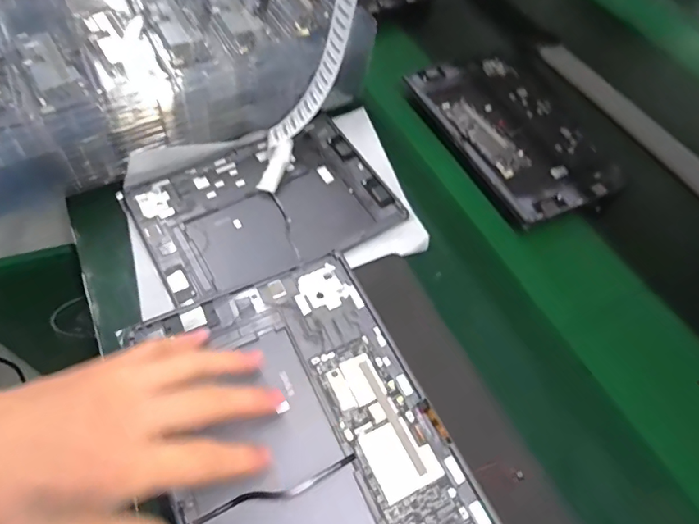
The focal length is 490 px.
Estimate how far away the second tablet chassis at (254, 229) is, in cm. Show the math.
Edges: (127, 217), (375, 135)
Actual size ~ 27.5 cm
Apparent size = sqrt((375 - 127)**2 + (217 - 135)**2) = 261 px
Depth = focal length * actual size / apparent size = 490 * 27.5 / 261 = 51.6 cm
